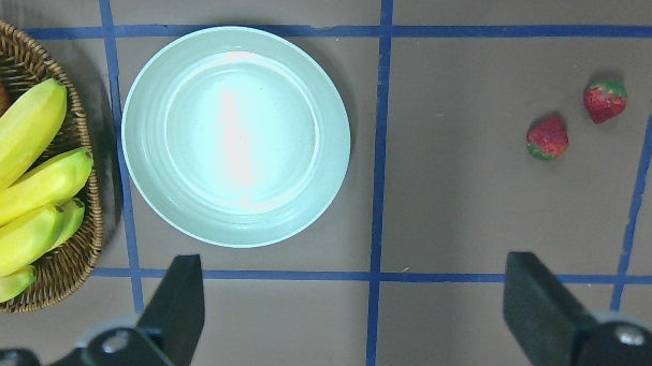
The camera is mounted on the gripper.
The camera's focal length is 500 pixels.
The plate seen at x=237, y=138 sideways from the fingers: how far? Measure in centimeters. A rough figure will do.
9 cm to the left
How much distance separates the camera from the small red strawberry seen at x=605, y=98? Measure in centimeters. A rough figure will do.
~41 cm
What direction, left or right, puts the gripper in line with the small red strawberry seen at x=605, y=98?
Right
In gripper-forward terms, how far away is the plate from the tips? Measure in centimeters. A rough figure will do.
~29 cm
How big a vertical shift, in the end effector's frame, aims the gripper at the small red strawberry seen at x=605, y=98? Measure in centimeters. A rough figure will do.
2 cm up
